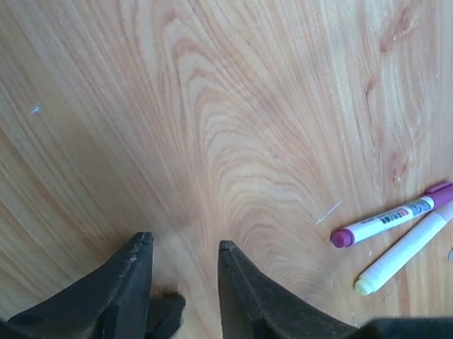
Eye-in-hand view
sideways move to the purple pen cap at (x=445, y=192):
18 centimetres to the right
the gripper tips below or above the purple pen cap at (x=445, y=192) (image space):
below
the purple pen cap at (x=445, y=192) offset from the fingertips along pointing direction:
11 centimetres
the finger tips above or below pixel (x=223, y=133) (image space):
below
